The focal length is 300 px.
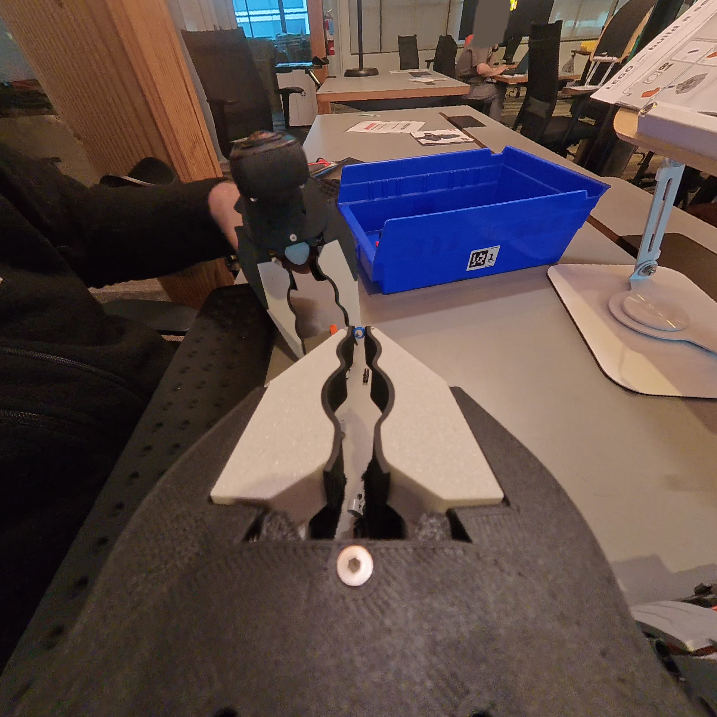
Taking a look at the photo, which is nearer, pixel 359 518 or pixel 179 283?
pixel 359 518

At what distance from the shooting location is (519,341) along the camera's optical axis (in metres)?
0.331

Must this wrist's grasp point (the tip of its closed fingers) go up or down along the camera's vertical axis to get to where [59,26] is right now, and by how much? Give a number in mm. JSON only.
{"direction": "up", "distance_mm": 451}

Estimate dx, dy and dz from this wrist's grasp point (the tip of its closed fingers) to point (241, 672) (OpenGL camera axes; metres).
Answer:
(-0.016, -0.056, 0.113)

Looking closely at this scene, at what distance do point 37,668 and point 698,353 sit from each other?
55.4 centimetres

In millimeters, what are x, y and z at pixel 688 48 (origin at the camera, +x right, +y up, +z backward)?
(323, 303, -294)

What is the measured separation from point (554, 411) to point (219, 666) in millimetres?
300

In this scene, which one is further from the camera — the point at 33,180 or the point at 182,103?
the point at 182,103

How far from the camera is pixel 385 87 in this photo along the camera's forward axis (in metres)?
1.552

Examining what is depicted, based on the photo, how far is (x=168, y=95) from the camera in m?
0.508

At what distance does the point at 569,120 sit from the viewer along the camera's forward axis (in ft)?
7.288

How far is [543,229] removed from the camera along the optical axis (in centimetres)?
37.8

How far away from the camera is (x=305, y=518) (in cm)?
7.3

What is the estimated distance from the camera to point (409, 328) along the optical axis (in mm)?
354

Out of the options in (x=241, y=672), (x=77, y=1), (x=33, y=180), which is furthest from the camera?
(x=77, y=1)

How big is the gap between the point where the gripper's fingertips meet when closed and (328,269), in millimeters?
142

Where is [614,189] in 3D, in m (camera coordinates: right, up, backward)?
(0.522, 0.345, -0.615)

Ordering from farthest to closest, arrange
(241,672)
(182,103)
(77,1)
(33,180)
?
(182,103), (77,1), (33,180), (241,672)

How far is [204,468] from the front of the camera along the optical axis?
0.069m

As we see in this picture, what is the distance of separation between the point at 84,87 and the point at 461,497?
753 mm

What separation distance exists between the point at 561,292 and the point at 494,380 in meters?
0.182

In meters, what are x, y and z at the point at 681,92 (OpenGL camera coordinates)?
(0.299, 0.247, -0.279)

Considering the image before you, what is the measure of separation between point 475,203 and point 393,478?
59.3 cm

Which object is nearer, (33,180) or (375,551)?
(375,551)

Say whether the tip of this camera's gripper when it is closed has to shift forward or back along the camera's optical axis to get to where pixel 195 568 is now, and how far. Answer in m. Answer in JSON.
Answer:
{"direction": "back", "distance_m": 0.104}

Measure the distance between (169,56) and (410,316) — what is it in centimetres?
62.1

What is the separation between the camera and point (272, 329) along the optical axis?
34.9 cm
